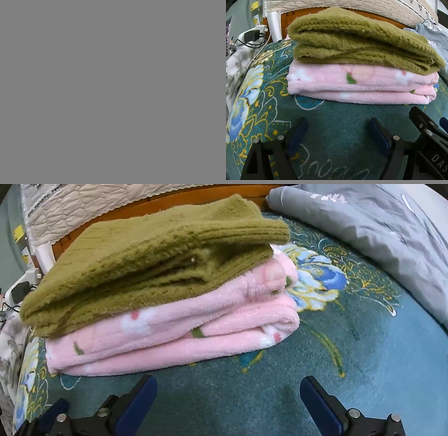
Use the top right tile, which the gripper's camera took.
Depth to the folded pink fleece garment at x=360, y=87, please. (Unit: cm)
11.1 cm

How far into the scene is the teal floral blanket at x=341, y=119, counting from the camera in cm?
11.4 cm

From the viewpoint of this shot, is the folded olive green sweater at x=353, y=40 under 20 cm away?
yes

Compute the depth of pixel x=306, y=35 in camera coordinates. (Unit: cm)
7.4 cm

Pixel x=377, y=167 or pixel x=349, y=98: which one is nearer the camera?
pixel x=377, y=167

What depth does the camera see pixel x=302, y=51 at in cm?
8.7 cm

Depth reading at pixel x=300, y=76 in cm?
10.9 cm

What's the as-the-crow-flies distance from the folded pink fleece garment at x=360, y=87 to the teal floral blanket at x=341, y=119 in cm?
4.7 cm

